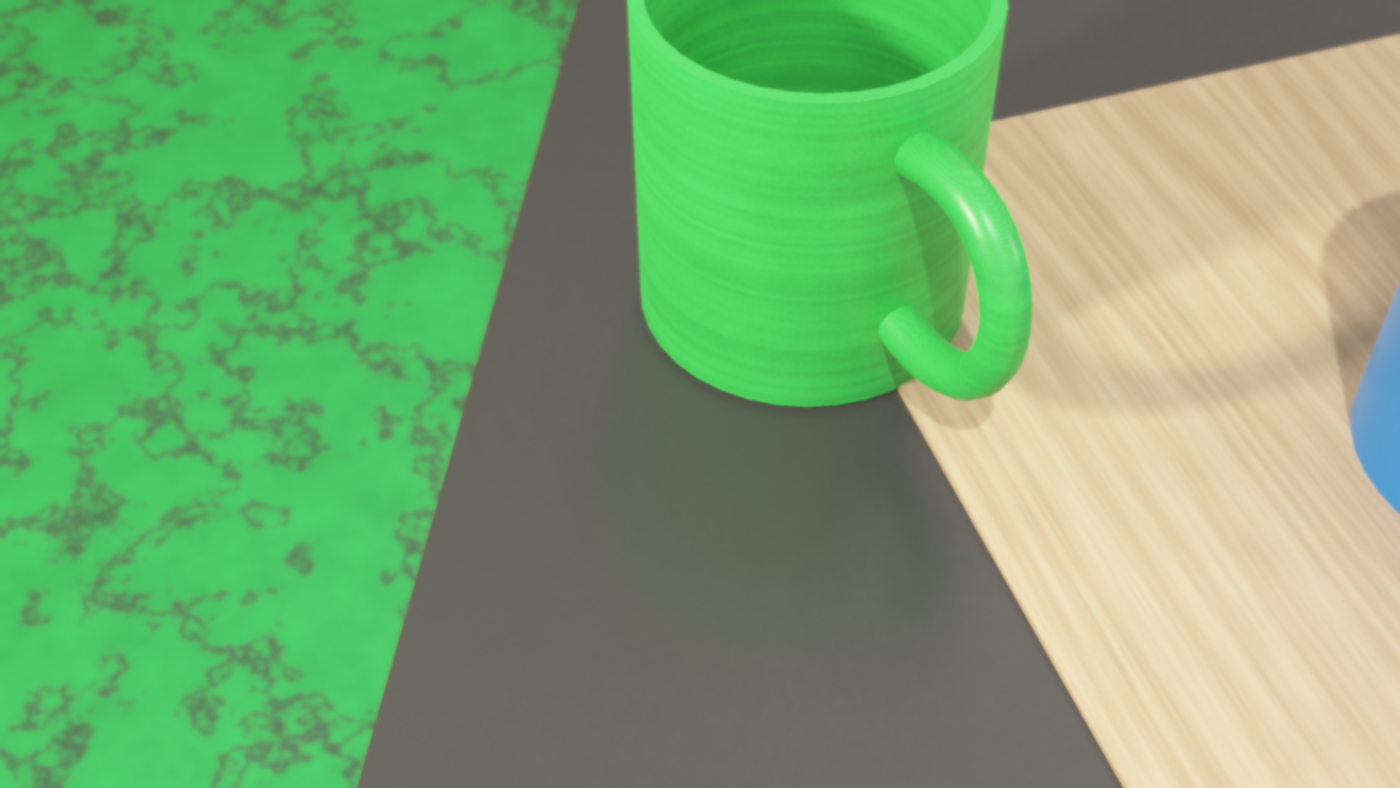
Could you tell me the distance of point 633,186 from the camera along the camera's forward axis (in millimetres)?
421

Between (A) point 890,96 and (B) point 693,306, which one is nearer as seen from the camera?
(A) point 890,96

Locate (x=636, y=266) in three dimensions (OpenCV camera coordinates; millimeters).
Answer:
(-15, -30, 400)

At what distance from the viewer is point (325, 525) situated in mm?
1545

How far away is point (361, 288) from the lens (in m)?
1.77

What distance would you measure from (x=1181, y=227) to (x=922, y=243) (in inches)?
3.77

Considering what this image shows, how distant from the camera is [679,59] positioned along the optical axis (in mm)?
318

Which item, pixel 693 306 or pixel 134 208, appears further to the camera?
pixel 134 208

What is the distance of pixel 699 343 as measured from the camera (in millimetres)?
365

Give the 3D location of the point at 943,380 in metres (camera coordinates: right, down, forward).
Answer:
(0.048, -0.003, 0.337)

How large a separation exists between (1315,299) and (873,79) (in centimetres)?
11.3

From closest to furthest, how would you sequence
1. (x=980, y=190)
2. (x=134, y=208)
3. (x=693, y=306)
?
(x=980, y=190) → (x=693, y=306) → (x=134, y=208)

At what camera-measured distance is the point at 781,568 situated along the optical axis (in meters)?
0.34

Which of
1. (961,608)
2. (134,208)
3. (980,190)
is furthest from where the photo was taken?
(134,208)

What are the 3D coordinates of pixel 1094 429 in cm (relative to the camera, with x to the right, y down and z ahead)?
(8.4, 0.8, 36.1)

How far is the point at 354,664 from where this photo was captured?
1.44 meters

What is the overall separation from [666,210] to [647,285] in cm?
3.1

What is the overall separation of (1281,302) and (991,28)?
111 millimetres

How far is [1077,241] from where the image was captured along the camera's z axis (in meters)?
0.40

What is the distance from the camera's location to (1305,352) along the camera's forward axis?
0.38m

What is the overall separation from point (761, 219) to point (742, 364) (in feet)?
0.14

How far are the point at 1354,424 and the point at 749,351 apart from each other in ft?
0.42

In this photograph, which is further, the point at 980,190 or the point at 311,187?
the point at 311,187
